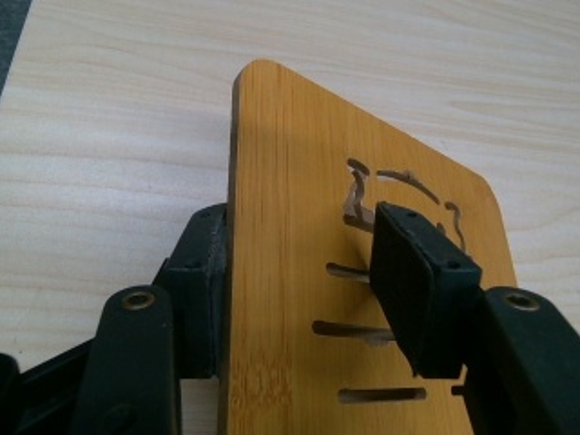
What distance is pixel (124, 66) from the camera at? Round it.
0.17 m
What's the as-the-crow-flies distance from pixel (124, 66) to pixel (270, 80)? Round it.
0.09 m
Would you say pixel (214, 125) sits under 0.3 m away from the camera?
Yes
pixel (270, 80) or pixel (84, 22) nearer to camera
Pixel (270, 80)
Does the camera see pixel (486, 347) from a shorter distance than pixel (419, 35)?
Yes
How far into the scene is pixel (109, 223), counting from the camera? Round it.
0.14 m
